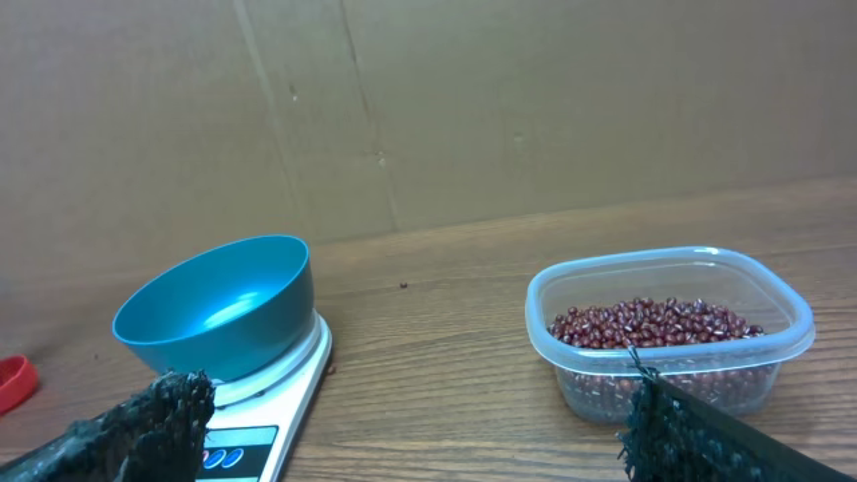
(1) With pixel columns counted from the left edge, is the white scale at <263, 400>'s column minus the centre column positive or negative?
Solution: negative
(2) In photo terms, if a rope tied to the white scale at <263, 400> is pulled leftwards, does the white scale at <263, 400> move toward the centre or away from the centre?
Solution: away from the centre
